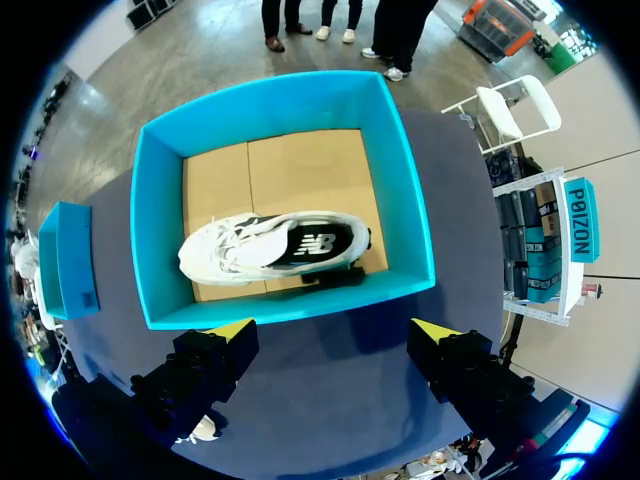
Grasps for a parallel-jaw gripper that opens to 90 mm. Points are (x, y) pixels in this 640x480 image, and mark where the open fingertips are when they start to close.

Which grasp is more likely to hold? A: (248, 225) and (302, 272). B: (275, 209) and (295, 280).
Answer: B

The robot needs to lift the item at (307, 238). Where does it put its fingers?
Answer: [[268, 213], [281, 284]]

